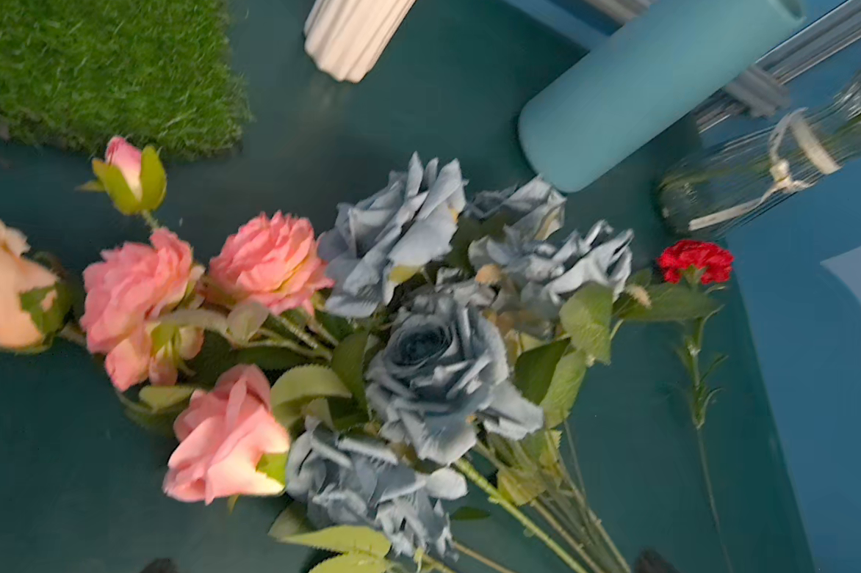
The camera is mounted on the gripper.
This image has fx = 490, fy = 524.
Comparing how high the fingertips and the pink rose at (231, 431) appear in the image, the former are lower.
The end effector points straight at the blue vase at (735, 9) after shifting 8.6 inches right and 3.6 inches up.
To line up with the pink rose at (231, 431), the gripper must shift left.
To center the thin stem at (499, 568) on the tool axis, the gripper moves 2.5 inches right and 8.8 inches down.
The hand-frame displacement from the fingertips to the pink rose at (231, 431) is 3.0 inches left, 2.6 inches down and 4.1 inches forward.
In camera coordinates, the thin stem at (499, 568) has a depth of 13.1 inches.
